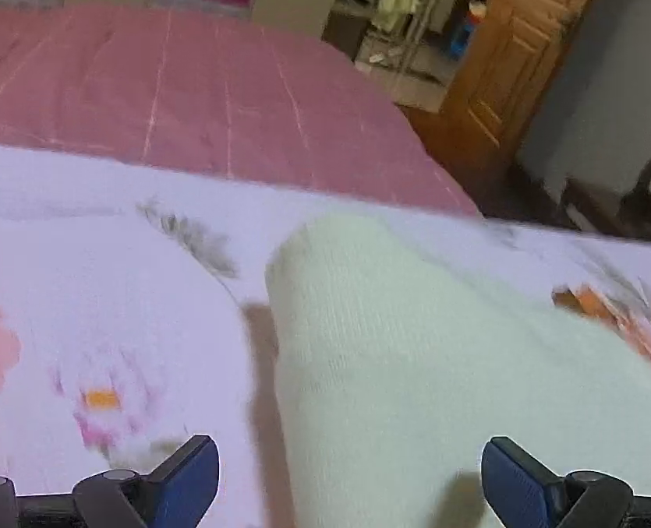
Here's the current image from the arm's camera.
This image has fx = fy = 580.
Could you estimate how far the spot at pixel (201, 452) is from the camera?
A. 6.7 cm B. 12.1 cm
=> B
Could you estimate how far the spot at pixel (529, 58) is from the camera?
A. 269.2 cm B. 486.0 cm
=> A
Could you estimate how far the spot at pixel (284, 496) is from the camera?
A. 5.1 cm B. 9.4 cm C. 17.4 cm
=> C
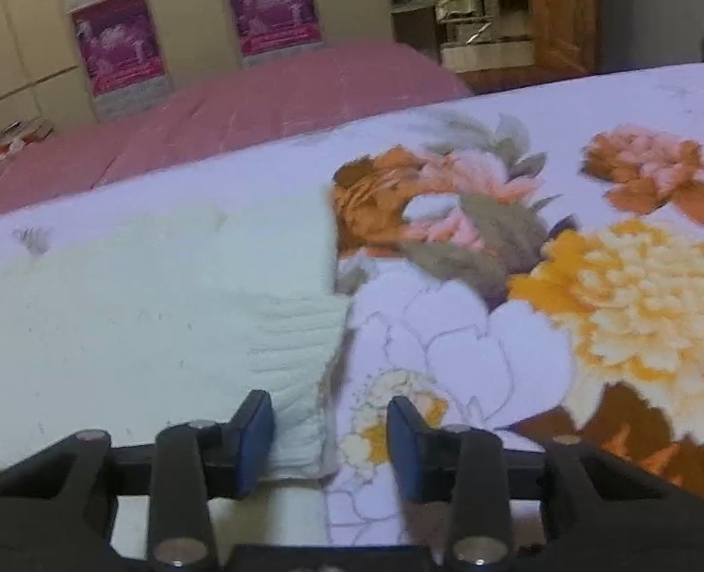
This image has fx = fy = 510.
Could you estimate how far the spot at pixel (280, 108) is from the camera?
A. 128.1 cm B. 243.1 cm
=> A
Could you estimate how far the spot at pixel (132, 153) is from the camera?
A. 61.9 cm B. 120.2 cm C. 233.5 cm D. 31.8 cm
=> B
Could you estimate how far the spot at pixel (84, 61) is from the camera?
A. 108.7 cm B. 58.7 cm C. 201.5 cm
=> C
